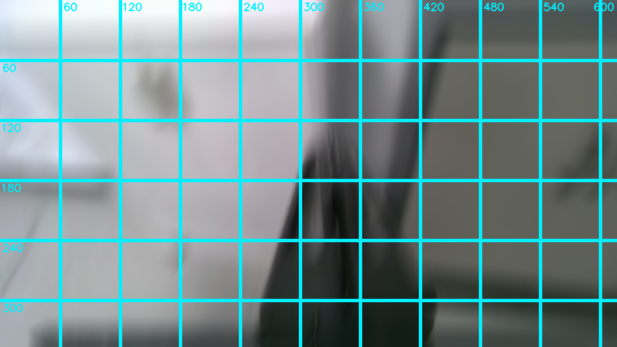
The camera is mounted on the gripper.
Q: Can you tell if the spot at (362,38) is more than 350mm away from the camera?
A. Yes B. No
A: A
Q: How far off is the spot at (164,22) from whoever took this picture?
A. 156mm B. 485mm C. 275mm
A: B
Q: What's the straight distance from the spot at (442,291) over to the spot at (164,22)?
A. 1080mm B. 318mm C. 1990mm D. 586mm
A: A
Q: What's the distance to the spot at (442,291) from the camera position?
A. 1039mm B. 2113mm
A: A
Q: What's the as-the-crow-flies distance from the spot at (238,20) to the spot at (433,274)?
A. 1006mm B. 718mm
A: A
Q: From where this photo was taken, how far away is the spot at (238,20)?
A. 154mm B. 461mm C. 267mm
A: B
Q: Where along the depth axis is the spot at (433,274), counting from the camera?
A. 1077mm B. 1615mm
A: A
